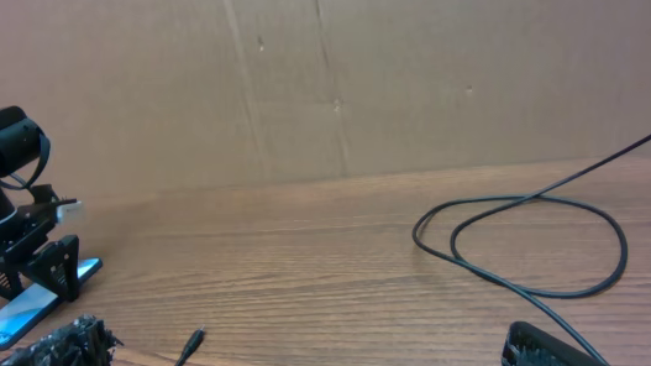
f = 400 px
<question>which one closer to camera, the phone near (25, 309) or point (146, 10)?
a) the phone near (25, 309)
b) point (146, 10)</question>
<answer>a</answer>
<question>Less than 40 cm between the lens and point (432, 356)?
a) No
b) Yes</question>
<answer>b</answer>
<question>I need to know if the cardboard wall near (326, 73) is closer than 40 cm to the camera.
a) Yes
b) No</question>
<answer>b</answer>
